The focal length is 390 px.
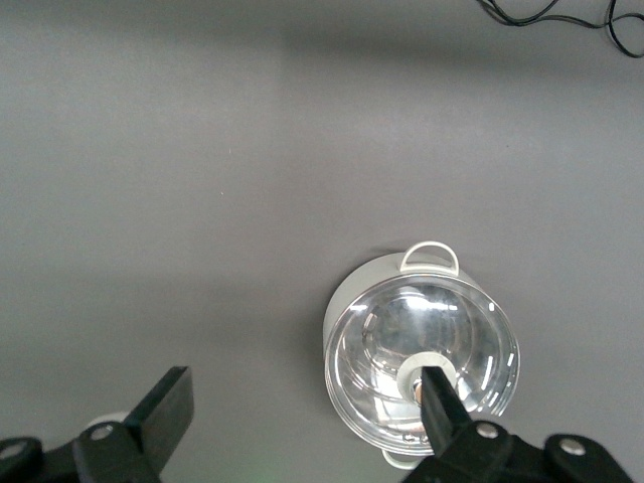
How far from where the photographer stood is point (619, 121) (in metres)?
0.554

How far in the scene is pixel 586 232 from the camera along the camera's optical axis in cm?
58.1

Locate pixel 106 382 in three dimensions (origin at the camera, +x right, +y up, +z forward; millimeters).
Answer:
(-356, -228, 629)

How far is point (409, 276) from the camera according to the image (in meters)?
0.464

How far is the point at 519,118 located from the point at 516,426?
488 millimetres

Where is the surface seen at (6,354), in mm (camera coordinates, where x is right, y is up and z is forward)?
(-513, -180, 622)

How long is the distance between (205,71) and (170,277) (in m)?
0.308

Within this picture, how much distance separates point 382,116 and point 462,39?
0.494 ft

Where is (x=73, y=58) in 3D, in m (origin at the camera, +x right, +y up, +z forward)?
(-0.357, 0.263, 0.549)

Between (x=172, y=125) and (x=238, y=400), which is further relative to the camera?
(x=238, y=400)

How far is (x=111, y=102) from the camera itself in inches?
21.99

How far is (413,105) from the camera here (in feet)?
1.821

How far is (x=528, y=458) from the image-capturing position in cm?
9.9

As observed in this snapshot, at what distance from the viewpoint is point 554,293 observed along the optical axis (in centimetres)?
59.6

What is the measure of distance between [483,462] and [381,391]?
1.670 ft

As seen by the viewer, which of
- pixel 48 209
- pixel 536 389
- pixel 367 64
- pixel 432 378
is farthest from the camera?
pixel 536 389

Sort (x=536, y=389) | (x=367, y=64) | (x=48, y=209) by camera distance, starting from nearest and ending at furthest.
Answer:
1. (x=367, y=64)
2. (x=48, y=209)
3. (x=536, y=389)

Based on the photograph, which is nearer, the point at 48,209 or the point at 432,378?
the point at 432,378

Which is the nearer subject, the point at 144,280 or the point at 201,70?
the point at 201,70

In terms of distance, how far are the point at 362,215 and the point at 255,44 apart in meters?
0.287

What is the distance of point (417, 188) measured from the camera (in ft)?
1.883

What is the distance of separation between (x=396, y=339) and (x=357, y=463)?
241 mm

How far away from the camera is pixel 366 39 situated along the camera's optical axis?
54.2 centimetres
